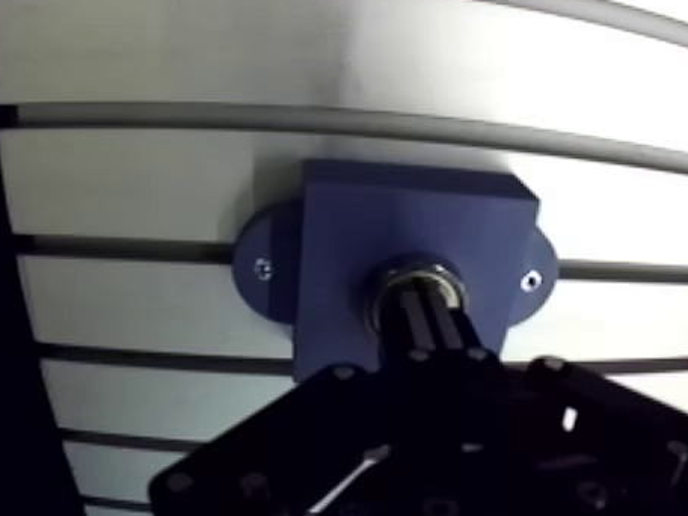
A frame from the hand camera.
In the real scene, the housing at <346, 228> and the bearing at <393, 276> are separated by 21 mm, point to point.
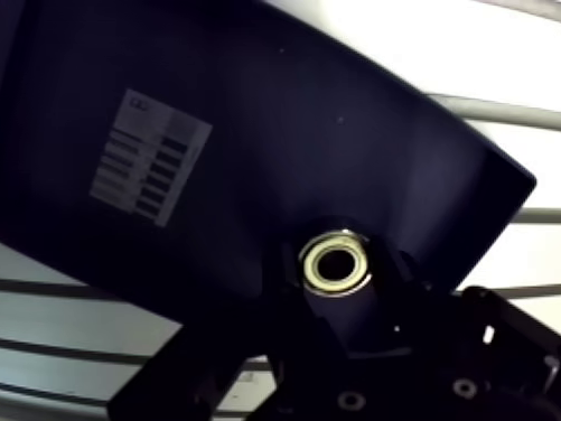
In the real scene, the white label at <149, 157> and the black tray at <235, 122> are separated by 37 mm, point to point.
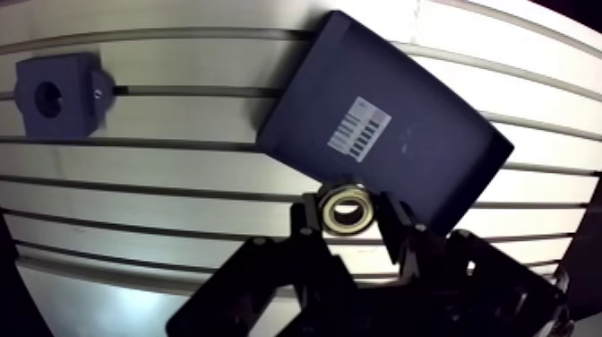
In the real scene, the surface at <109, 304> and the bearing at <348, 210> are separated by 361 mm, point to point.
